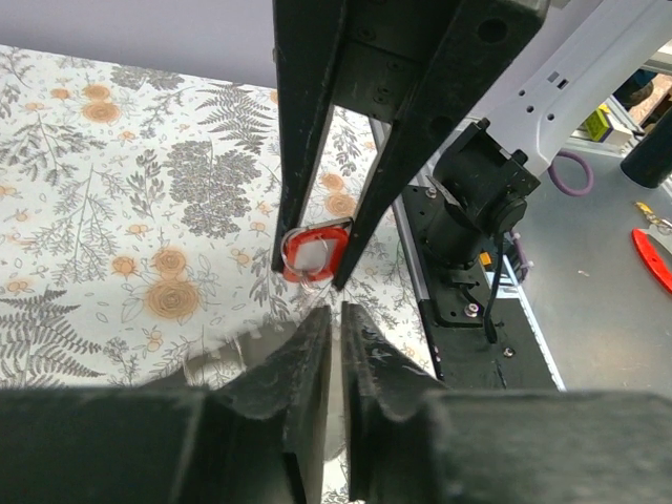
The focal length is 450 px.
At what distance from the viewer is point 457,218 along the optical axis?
0.455m

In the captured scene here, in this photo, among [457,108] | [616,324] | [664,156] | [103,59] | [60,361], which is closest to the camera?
[457,108]

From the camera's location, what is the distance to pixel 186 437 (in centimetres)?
3.8

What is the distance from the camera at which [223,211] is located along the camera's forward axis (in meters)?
0.476

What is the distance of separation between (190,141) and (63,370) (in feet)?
0.981

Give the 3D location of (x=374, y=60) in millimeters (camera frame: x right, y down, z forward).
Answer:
(13, -64, 150)

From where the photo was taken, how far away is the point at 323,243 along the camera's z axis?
0.166m

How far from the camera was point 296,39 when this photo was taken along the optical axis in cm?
12.8

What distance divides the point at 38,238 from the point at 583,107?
48.2cm

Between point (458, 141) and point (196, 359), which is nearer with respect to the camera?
point (196, 359)

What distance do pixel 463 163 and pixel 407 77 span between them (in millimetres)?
276

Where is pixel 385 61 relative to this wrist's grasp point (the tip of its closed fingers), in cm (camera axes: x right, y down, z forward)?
(1.7, -8.3, 0.0)

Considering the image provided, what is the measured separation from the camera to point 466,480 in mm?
33

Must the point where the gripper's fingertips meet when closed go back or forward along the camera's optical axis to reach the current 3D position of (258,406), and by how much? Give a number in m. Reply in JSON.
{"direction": "back", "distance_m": 0.081}

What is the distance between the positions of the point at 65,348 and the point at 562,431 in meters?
0.391

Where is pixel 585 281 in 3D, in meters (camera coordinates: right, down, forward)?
(0.304, 0.036, 0.543)

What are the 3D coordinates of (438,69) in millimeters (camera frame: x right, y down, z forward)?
(29, -51, 126)

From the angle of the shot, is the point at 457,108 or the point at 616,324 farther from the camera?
the point at 616,324

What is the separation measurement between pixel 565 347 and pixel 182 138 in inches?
19.21

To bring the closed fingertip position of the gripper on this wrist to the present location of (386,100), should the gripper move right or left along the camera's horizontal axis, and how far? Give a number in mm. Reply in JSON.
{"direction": "right", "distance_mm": 19}

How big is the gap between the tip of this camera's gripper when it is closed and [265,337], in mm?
258

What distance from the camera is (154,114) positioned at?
1.813 ft

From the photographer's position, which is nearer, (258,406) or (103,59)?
(258,406)

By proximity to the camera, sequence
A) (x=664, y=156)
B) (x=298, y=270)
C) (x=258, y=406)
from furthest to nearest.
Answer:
(x=664, y=156), (x=298, y=270), (x=258, y=406)

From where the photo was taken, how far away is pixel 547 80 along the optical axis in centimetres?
37.5

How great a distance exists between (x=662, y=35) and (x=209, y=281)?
420 millimetres

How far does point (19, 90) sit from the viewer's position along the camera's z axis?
0.522 metres
